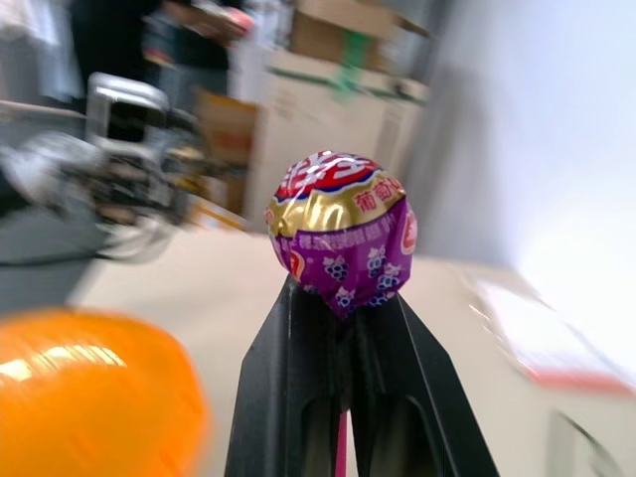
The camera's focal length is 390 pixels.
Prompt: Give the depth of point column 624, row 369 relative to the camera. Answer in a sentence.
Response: From where the picture was taken, point column 624, row 369 is about 0.57 m away.

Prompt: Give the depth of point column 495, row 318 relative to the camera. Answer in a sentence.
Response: From where the picture was taken, point column 495, row 318 is about 0.62 m away.

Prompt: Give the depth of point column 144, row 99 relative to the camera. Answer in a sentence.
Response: From where the picture was taken, point column 144, row 99 is about 0.29 m away.

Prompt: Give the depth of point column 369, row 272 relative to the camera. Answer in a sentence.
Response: From where the picture was taken, point column 369, row 272 is about 0.07 m away.

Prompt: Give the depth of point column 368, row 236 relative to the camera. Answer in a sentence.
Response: From where the picture was taken, point column 368, row 236 is about 0.07 m away.

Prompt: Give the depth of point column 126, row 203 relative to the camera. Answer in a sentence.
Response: From where the picture was taken, point column 126, row 203 is about 0.32 m away.

